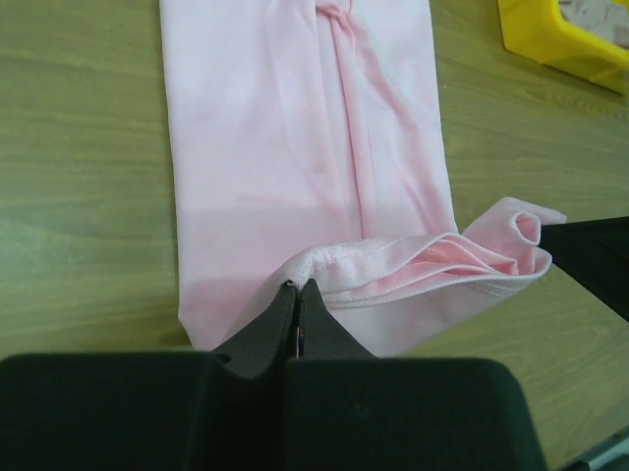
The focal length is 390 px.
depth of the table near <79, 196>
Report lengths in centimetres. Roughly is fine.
19 centimetres
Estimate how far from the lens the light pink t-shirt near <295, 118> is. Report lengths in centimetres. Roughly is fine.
27 centimetres
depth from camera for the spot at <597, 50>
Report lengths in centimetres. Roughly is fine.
42 centimetres
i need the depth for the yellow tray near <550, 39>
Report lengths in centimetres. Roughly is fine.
39 centimetres
